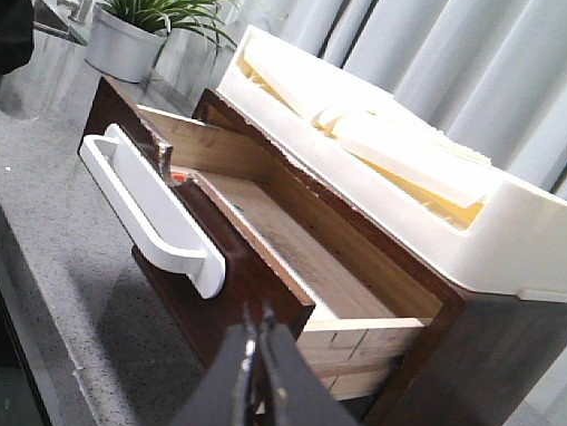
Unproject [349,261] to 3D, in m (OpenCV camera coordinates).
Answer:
(0.064, 0.048, 0.537)

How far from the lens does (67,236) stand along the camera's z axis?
23.09 inches

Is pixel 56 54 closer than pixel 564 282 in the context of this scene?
No

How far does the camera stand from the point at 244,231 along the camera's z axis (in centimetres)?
31.7

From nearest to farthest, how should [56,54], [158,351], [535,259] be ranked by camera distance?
[535,259] < [158,351] < [56,54]

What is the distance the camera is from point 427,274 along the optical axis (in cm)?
35.6

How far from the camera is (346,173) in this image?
42.2 cm

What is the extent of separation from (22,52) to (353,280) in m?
0.609

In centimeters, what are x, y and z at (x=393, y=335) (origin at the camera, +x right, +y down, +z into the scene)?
(6.8, 7.5, 33.9)

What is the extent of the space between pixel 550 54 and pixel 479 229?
65.6 cm

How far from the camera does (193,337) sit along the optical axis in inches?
13.34

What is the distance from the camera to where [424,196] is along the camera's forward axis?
0.376 m

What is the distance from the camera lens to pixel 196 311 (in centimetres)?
33.8

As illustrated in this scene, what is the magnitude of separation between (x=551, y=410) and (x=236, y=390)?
2.650 feet

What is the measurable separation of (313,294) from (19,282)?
0.289m

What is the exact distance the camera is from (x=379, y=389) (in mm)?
369

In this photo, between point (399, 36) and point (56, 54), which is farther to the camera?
point (56, 54)

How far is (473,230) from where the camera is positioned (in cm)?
34.5

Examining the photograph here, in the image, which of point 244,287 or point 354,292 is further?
point 354,292

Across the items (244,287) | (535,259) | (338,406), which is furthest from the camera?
(535,259)

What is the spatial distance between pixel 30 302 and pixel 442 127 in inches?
29.95

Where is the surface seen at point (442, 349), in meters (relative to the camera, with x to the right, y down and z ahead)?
(0.101, 0.086, 0.351)

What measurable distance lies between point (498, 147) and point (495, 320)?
0.613 metres
